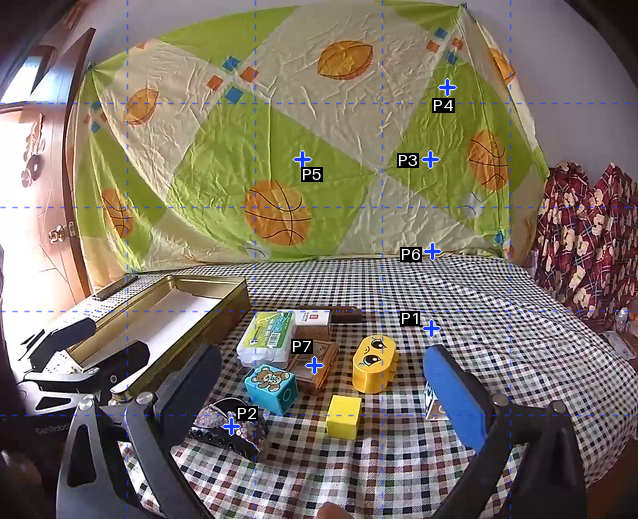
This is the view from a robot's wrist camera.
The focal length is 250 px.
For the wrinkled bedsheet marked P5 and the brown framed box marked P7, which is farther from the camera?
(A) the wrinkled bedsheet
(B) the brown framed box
A
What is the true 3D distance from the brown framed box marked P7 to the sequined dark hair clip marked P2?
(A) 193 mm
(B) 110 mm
B
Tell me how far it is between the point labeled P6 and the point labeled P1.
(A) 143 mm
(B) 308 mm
B
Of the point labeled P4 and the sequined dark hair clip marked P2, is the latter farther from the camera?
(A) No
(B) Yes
A
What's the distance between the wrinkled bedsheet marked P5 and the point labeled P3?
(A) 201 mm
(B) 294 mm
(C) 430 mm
B
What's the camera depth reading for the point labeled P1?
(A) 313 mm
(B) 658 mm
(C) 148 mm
A
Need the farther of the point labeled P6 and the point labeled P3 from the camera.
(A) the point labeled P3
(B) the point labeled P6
B
